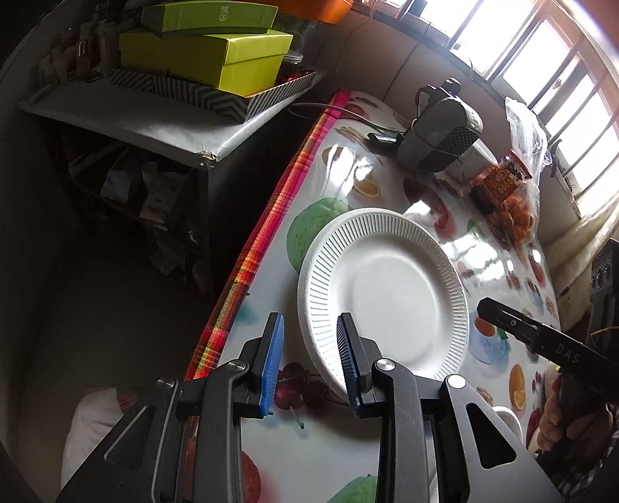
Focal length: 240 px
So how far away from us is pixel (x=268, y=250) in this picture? 175 mm
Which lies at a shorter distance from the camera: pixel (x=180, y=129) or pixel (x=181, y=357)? pixel (x=180, y=129)
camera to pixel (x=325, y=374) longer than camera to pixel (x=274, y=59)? no
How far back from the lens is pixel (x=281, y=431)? 119 mm
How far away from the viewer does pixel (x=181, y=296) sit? 691 mm
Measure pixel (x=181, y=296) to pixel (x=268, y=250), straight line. 654 mm
